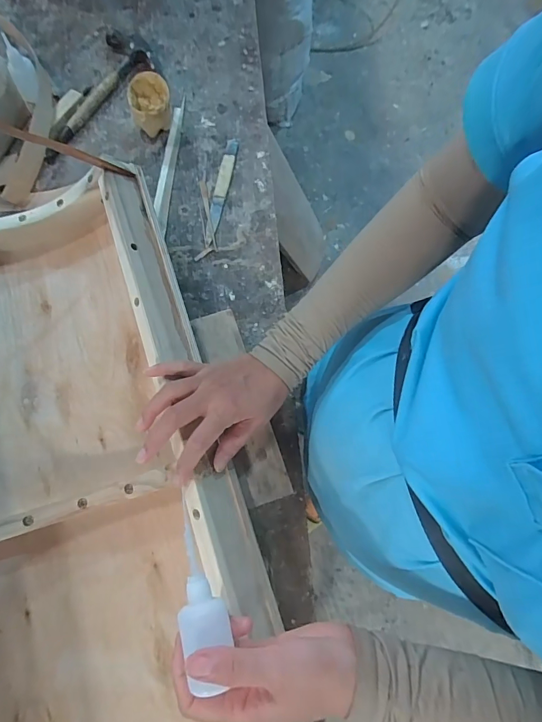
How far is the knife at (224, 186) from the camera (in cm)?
54.8
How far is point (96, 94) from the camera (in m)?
0.564
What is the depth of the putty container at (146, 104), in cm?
55.0
